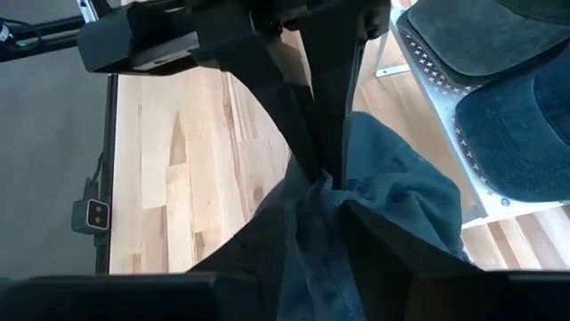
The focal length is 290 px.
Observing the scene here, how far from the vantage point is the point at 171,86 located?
58.1 cm

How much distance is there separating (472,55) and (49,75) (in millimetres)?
2323

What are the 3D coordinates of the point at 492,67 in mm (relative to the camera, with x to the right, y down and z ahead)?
(234, -109, 332)

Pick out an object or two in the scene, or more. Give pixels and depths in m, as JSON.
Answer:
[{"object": "bunched blue fabric", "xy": [374, 196], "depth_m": 0.132}]

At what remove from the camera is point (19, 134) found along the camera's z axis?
1647mm

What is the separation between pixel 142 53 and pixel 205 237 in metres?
0.377

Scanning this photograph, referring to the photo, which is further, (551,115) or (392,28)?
(392,28)

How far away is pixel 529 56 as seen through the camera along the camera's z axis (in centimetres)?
32.5

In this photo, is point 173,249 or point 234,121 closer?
point 173,249

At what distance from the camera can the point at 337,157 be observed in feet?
0.414

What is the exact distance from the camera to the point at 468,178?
32.6cm

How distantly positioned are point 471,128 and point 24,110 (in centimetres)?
229.3

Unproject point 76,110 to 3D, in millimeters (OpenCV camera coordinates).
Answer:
(-1266, -300, 1687)

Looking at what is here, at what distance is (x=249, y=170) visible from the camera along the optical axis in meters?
0.494

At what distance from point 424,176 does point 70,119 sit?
2044 millimetres

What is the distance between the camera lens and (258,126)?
52.8 cm

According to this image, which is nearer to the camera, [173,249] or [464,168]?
[464,168]

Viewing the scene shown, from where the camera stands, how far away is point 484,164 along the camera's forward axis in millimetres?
311
